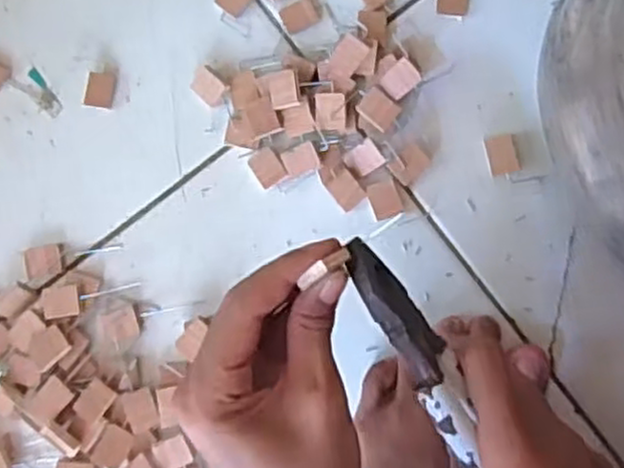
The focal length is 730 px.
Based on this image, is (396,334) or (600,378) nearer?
(396,334)

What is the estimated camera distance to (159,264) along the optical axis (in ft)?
1.638

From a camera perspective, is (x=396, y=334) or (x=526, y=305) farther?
(x=526, y=305)

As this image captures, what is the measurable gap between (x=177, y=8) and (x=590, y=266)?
325 millimetres

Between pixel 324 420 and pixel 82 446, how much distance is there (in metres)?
0.226

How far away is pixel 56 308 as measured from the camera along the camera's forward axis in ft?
1.623

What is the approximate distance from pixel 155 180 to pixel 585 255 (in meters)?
0.287

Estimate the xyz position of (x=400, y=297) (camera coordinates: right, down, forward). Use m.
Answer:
(0.043, 0.028, 0.364)

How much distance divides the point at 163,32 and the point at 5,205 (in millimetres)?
162

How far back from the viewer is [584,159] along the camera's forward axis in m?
0.357

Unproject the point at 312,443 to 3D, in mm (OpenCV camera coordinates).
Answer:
(0, 86, 330)

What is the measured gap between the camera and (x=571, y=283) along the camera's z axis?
1.573 ft

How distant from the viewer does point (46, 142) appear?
500mm

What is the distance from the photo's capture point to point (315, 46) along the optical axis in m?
0.478

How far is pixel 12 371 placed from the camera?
0.493 metres

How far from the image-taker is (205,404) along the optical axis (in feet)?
1.072

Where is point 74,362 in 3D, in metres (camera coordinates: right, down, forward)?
(-0.153, 0.079, 0.491)

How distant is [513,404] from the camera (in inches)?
13.66

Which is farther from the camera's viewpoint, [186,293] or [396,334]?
[186,293]

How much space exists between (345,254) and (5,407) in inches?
10.86

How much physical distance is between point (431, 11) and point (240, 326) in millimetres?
259
